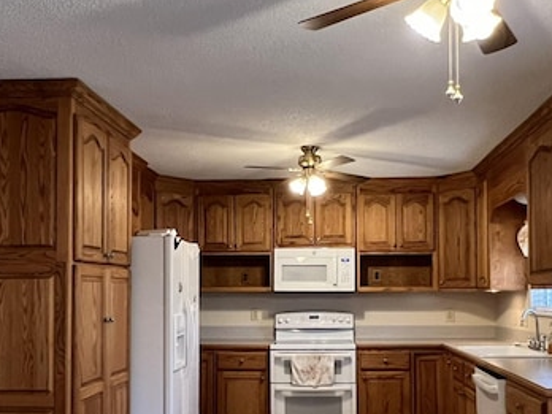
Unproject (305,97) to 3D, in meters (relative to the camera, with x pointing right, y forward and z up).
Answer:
(0.16, 3.06, 0.56)

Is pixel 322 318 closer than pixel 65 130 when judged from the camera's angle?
No

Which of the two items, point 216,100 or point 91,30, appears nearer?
point 91,30

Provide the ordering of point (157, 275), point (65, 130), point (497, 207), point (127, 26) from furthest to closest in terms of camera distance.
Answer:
point (497, 207) → point (157, 275) → point (65, 130) → point (127, 26)

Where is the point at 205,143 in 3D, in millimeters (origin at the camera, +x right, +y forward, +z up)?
(-475, 3957, 418)

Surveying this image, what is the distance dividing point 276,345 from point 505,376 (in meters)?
2.24

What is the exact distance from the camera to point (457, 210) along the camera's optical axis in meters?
4.99

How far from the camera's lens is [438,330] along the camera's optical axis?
5.24m

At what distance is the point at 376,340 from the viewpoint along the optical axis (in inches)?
206

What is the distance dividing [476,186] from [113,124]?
3.08 m

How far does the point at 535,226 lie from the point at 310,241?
2167mm

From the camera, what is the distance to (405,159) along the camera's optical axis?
4.41m

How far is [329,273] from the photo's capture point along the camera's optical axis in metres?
5.00

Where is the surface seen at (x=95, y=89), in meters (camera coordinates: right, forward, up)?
(-0.91, 3.03, 0.59)

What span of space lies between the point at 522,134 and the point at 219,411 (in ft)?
10.6

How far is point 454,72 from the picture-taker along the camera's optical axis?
8.73 feet

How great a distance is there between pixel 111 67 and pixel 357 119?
1.42 metres

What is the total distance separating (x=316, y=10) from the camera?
85.3 inches

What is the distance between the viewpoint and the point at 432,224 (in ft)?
16.6

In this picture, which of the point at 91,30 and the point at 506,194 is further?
the point at 506,194

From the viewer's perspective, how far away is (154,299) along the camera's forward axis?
360 centimetres

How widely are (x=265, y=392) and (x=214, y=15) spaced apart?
341 centimetres

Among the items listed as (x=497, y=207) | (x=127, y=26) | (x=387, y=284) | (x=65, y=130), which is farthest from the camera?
(x=387, y=284)
